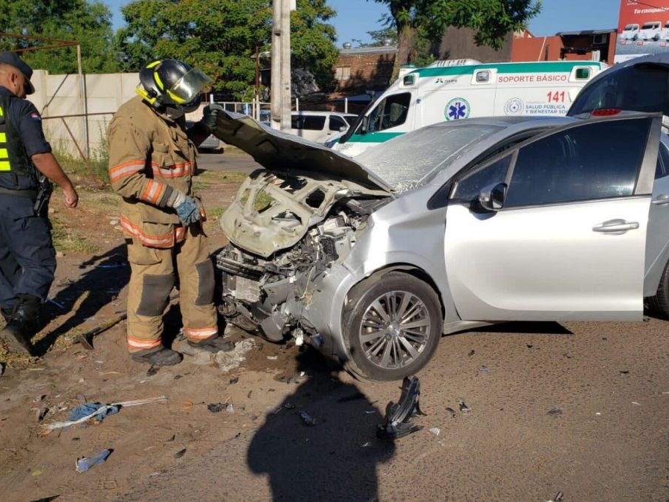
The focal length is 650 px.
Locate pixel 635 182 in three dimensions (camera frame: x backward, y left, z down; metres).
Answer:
(-4.59, -2.14, -0.49)

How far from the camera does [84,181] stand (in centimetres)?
1364

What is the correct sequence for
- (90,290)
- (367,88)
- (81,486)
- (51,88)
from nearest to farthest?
(81,486) → (90,290) → (51,88) → (367,88)

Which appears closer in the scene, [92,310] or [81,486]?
[81,486]

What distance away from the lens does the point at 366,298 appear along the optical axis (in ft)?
13.3

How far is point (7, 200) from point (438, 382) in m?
3.21

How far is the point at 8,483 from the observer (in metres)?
3.17

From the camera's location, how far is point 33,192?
467 centimetres

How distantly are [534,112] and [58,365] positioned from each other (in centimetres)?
992

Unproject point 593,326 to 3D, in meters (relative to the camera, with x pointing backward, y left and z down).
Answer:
(-5.33, -2.14, 0.63)

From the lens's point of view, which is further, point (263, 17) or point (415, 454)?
point (263, 17)

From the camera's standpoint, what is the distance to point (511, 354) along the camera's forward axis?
4743 mm

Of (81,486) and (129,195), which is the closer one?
(81,486)

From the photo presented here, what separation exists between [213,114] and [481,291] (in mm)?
2177

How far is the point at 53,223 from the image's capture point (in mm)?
9002

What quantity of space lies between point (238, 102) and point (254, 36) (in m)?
3.71

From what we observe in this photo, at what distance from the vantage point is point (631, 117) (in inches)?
190

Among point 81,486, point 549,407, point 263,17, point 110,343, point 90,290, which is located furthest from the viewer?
point 263,17

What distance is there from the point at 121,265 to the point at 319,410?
4.31 m

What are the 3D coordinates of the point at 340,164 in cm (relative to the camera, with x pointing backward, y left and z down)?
(-432, -4, -57)

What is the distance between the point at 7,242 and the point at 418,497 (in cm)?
341

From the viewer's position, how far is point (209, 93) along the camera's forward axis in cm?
3798

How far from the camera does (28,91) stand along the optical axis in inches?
188
